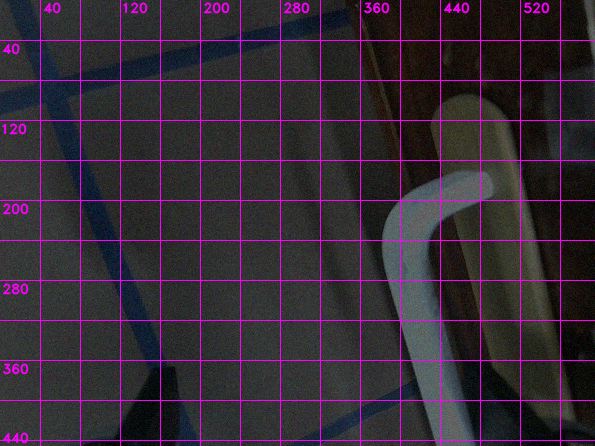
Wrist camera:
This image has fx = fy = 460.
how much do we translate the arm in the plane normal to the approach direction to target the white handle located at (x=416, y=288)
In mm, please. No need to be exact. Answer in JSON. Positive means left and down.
{"left_mm": -30, "down_mm": -35}
